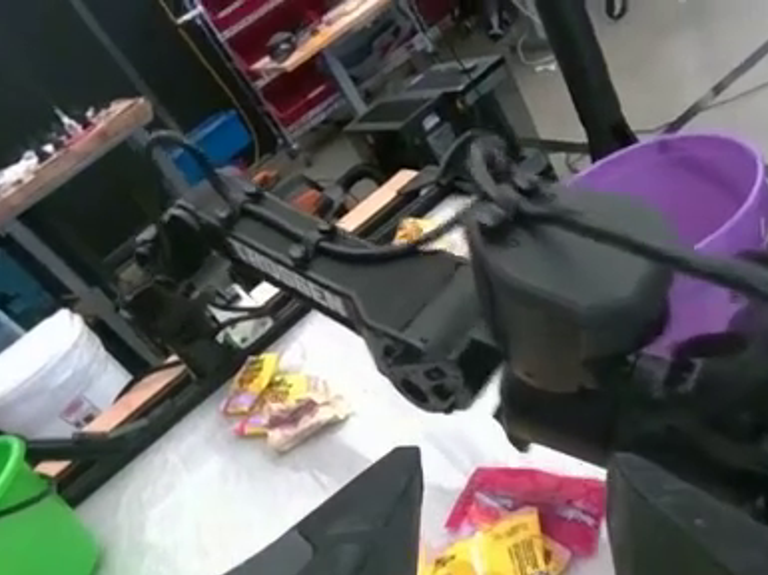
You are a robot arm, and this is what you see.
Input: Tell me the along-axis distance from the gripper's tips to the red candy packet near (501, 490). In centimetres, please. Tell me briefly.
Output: Around 29 cm to go.
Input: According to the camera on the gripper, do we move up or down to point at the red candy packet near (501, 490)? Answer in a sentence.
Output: Go down.
